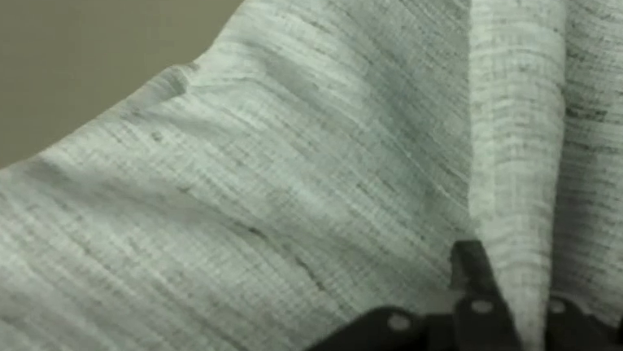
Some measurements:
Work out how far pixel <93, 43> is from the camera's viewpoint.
The depth is 61.1 inches.
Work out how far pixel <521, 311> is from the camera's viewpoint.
The depth is 4.8 inches.
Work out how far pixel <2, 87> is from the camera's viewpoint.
The depth is 58.7 inches.
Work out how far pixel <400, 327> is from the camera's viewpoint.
The depth is 4.5 inches.
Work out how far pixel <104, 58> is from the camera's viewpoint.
The depth is 61.5 inches.
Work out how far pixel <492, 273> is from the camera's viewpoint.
The depth is 5.5 inches.
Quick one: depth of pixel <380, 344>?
4.3 inches.
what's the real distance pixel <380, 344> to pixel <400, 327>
Just about 0.3 inches.
